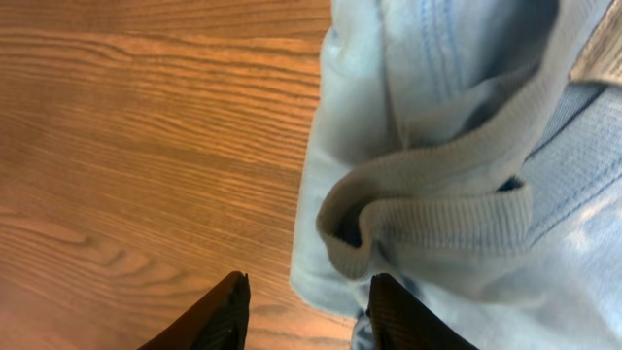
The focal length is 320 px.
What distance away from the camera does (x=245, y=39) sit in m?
0.184

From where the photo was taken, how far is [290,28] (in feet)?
0.571

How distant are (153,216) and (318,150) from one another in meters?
0.141

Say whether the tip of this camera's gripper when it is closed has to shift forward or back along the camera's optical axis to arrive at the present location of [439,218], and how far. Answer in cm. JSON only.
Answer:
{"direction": "forward", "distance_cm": 5.5}

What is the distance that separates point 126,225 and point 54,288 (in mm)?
127

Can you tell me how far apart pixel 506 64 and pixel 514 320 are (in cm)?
12.6

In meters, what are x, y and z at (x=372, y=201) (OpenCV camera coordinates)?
(0.033, 0.014, 0.162)

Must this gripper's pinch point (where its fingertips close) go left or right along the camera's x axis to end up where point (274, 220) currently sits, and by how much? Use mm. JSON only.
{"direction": "left", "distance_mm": 21}

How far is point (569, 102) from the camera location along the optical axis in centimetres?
13.6

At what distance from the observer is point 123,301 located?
0.263 meters

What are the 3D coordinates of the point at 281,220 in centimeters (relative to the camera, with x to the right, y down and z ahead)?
(-1.7, 2.9, 19.7)

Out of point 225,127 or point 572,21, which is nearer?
point 572,21

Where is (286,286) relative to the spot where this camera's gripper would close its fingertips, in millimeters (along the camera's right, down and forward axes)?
(-14, 38, 109)

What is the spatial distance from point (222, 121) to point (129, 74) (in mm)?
81

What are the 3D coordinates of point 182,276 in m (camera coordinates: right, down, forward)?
(-0.094, 0.077, 0.234)

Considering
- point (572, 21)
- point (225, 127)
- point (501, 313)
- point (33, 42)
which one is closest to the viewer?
point (572, 21)

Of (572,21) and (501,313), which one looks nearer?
(572,21)

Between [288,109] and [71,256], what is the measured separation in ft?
0.806

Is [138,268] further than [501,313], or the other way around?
[138,268]

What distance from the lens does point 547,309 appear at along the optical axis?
0.152 metres

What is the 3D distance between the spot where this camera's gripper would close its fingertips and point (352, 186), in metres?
0.077

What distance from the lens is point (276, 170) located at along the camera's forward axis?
0.192 meters

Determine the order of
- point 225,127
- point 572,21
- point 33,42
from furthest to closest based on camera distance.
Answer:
point 33,42 → point 225,127 → point 572,21

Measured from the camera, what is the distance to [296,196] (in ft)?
0.625

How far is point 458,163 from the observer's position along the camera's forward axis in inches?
5.80

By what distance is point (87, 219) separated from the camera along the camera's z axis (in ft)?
0.854

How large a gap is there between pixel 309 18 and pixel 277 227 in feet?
0.401
